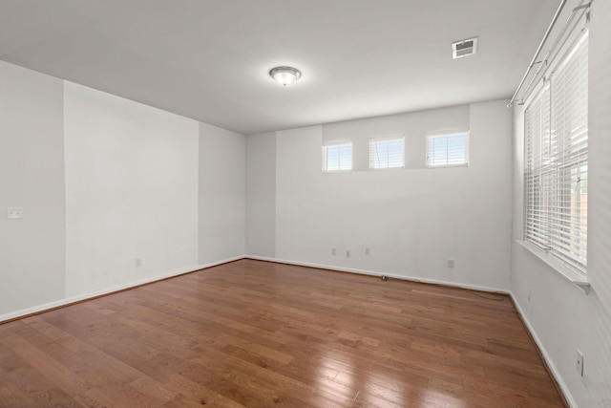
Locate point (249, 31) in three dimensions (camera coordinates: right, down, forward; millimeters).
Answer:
(-471, -1457, 2311)

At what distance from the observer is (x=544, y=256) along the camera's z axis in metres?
2.29

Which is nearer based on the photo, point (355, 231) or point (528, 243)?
point (528, 243)

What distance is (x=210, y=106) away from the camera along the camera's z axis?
4227mm

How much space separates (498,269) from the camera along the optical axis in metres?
3.84

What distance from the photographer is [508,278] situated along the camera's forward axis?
3801 millimetres

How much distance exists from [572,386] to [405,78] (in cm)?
304

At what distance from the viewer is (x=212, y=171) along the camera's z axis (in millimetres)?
5363

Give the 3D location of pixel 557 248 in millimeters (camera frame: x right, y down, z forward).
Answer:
(1924, 343, 2096)

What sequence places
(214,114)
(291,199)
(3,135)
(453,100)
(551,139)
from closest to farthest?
(551,139), (3,135), (453,100), (214,114), (291,199)

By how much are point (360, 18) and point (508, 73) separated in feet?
6.59

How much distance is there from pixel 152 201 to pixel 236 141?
7.39ft

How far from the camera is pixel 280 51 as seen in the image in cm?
262

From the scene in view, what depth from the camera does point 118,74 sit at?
3.12 meters

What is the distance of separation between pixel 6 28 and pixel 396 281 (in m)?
5.22

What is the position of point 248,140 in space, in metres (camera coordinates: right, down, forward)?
(-1.27, -1.41, 6.14)

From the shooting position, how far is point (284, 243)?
223 inches

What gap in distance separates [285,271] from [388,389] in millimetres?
3245

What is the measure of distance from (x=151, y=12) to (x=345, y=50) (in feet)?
5.37

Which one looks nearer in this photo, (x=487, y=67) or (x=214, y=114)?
(x=487, y=67)

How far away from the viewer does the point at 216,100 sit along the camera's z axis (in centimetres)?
397

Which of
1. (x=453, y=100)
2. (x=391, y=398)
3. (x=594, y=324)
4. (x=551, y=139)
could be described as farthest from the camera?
(x=453, y=100)
